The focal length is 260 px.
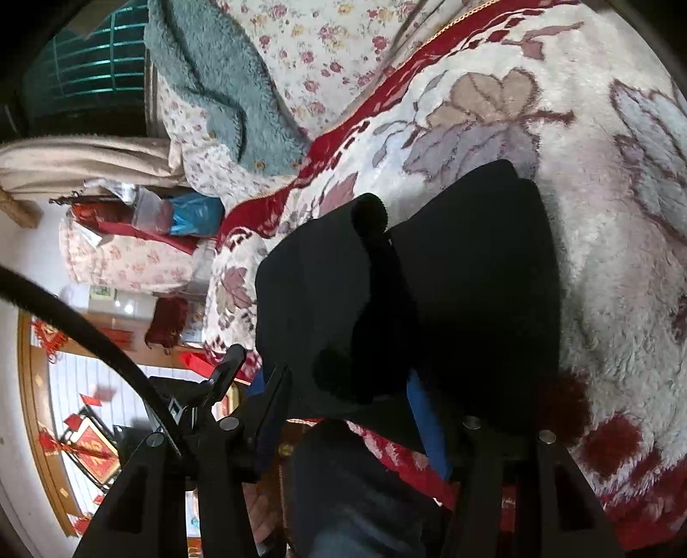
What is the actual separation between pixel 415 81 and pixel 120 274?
1951mm

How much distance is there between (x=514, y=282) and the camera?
8.7 cm

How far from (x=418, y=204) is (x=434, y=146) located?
47 mm

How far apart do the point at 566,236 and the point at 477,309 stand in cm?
5.4

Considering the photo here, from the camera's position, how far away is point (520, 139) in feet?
0.318

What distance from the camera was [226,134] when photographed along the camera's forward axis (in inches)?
20.06

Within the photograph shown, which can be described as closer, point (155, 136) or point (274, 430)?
point (274, 430)

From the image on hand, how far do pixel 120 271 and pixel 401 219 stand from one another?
1915 millimetres

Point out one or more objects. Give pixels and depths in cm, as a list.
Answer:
- pants (451, 279): 10.6 cm

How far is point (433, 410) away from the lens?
83 mm

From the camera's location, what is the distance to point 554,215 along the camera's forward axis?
3.35 inches

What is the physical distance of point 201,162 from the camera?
71.5 centimetres

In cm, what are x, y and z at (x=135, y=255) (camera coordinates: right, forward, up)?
(-133.2, 127.1, 31.4)

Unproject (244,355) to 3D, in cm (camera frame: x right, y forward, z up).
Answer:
(-8.4, 20.8, -4.2)

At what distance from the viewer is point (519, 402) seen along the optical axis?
3.33 inches

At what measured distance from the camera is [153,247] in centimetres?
130.8

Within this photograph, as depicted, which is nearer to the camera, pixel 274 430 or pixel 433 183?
pixel 274 430

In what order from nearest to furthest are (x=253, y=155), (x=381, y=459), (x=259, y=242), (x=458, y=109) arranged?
1. (x=458, y=109)
2. (x=381, y=459)
3. (x=253, y=155)
4. (x=259, y=242)
